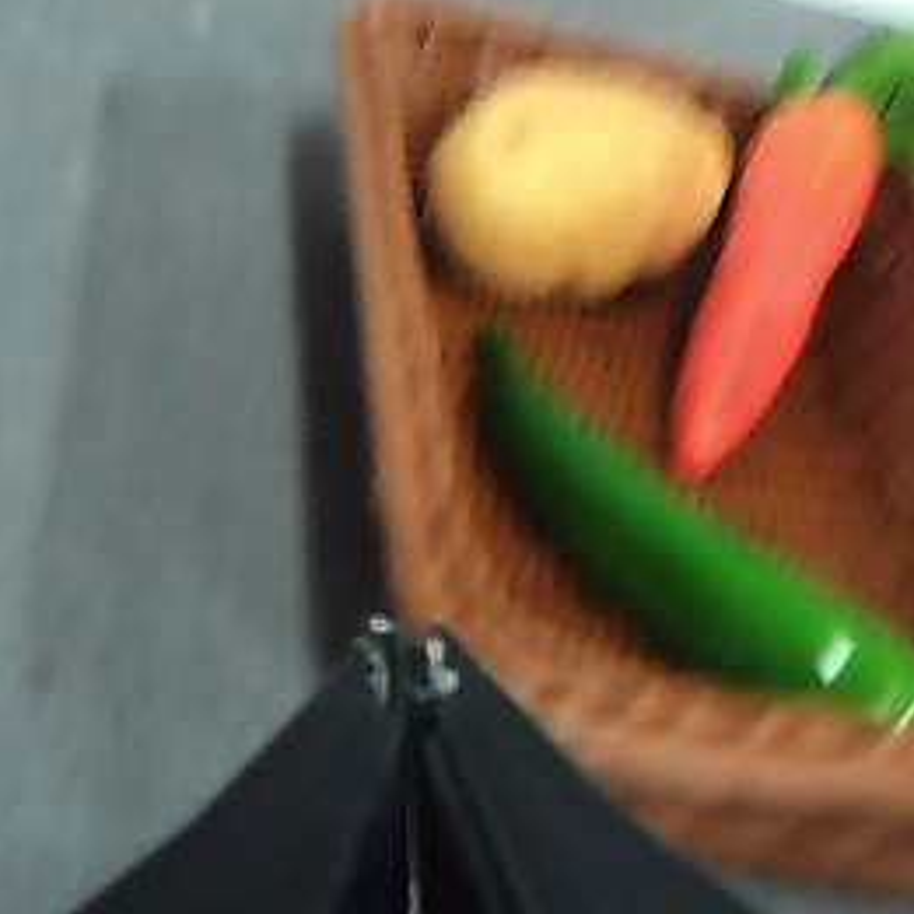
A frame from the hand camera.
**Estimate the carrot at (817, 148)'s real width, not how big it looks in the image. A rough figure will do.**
approximately 3 centimetres

